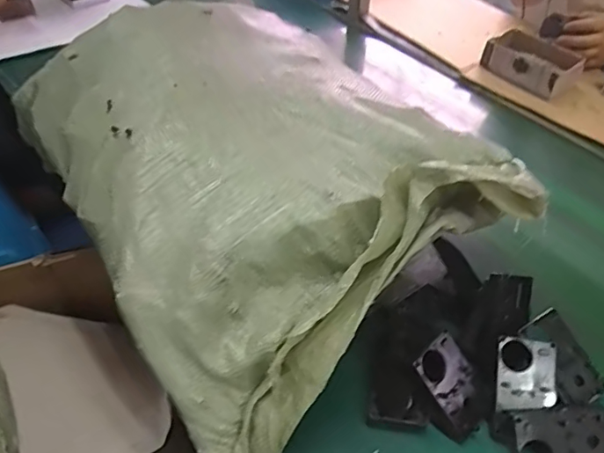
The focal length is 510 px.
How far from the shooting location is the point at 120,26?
2.408 ft

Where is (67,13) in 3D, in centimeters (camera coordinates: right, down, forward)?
(-68.1, -61.8, 154.6)

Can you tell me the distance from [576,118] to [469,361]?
0.723 meters

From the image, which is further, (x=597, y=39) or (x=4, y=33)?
(x=4, y=33)

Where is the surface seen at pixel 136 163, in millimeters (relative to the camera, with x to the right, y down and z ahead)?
(-162, -62, 514)

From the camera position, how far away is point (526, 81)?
1064mm

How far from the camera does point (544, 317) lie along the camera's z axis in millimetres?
554

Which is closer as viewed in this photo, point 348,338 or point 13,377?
point 348,338

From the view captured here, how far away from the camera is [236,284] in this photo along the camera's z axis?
47.5 centimetres

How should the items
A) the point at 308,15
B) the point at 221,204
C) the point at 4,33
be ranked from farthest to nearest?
the point at 308,15
the point at 4,33
the point at 221,204

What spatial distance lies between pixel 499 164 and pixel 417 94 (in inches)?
24.68

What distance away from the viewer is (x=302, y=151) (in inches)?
21.26

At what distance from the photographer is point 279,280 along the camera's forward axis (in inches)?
19.41

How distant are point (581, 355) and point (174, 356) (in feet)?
1.417

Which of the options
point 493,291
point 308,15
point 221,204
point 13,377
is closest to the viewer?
point 221,204

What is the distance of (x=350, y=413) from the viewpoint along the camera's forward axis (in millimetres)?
512

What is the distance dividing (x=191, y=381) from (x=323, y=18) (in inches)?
50.64

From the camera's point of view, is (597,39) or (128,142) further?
(597,39)

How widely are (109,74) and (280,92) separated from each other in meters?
0.227

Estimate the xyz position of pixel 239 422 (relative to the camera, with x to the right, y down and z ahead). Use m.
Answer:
(-0.057, 0.180, 0.463)

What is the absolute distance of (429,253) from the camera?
645mm

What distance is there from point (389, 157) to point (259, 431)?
1.030 feet

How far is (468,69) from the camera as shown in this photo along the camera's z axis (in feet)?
3.757
